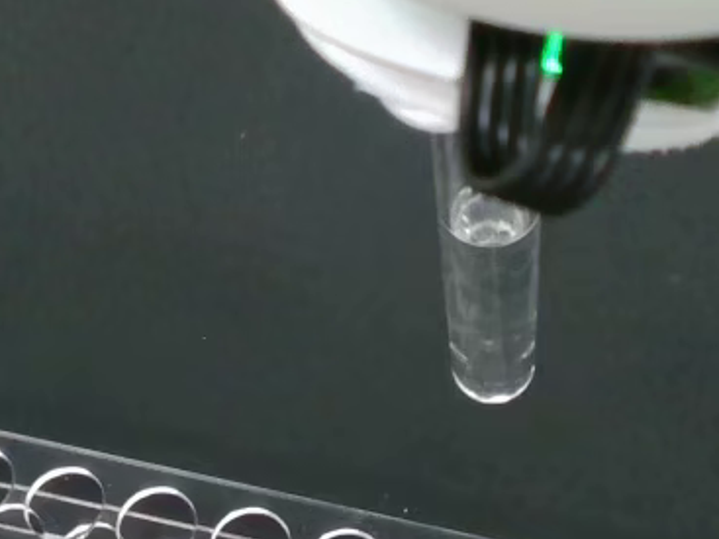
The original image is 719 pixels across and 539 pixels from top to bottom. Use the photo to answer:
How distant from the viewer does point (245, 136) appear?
45.9 centimetres

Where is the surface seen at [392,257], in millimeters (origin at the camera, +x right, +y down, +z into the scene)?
(12, -4, 424)

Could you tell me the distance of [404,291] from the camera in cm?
41.5

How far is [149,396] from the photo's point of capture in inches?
15.37

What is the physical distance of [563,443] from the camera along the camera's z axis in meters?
0.38

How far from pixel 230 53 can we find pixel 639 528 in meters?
0.25

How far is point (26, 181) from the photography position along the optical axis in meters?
0.45

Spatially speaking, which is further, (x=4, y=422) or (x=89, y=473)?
(x=4, y=422)

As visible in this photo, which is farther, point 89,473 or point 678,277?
point 678,277

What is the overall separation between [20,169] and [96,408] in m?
0.11

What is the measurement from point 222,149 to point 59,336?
9.8cm

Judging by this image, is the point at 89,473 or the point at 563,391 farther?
the point at 563,391

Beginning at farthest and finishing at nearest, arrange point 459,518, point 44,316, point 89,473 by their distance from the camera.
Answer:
point 44,316 → point 459,518 → point 89,473

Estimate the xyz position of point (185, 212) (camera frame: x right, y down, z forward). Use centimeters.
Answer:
(-6.4, -2.1, 43.6)

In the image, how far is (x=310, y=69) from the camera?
1.575 feet

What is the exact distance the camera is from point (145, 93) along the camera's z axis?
1.549 feet

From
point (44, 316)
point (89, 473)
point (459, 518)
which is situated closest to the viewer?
point (89, 473)

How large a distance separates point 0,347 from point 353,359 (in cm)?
11.9

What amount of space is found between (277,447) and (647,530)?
4.60 inches

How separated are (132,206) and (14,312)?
0.06 m

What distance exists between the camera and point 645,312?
16.17 inches

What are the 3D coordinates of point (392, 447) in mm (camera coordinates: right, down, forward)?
(11, 57, 379)

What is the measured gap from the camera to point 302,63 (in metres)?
0.48
